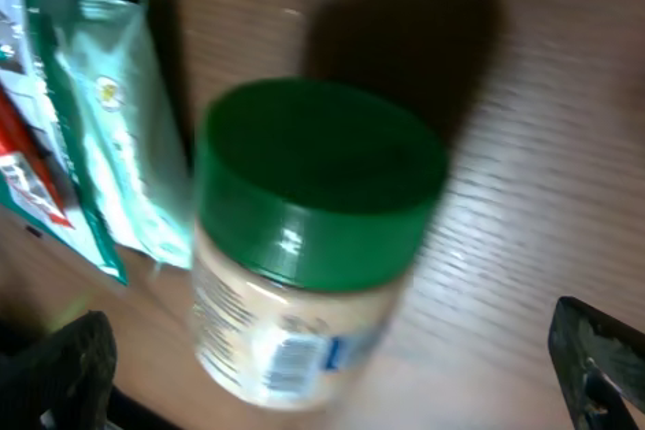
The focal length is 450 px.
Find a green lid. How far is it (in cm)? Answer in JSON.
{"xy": [321, 167], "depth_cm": 10.3}
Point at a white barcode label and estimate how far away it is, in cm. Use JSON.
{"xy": [296, 360], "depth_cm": 11.7}
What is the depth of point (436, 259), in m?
0.16
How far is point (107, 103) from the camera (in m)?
0.16
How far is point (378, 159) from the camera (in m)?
0.11
